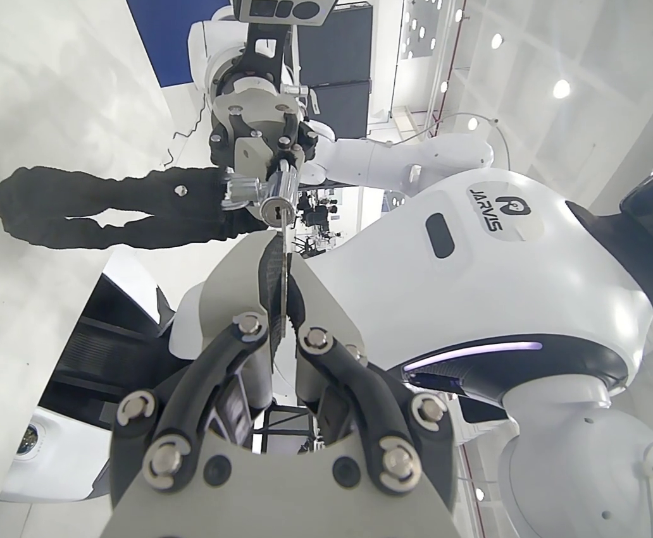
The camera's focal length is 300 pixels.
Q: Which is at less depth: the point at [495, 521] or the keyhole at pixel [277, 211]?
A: The keyhole at pixel [277, 211] is nearer.
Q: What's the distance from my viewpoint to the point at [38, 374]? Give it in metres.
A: About 0.246 m from the camera.
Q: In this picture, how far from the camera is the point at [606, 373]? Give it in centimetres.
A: I'd say 31.2 cm.
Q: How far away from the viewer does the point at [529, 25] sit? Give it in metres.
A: I'd say 4.138 m.
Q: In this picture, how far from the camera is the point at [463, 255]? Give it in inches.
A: The camera is 13.4 in from the point at [463, 255].
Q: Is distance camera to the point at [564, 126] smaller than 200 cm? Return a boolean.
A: False
